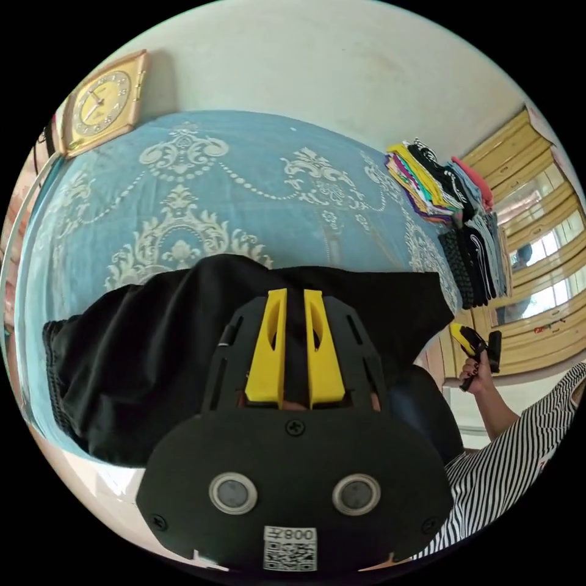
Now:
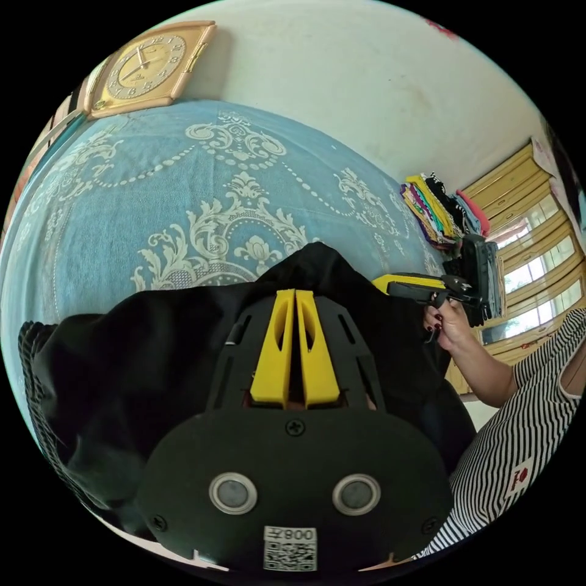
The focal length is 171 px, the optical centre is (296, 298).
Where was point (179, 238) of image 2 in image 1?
[129, 254]
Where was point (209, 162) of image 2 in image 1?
[153, 184]
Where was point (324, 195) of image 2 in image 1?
[260, 183]
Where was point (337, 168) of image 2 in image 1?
[289, 151]
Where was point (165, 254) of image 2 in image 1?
[121, 266]
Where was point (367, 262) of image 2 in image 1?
[303, 244]
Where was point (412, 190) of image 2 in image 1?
[395, 159]
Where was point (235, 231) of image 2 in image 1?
[165, 240]
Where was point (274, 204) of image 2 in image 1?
[201, 207]
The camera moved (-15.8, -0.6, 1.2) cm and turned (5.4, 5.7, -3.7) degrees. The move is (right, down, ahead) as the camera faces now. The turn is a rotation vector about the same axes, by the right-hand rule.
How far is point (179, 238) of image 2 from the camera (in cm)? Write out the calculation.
Same point in image 1: (129, 254)
Lens distortion: too large to triangulate
Depth ≈ 16.2 cm
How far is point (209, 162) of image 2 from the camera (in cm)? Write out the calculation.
Same point in image 1: (153, 184)
Lens distortion: too large to triangulate
Depth ≈ 21.5 cm
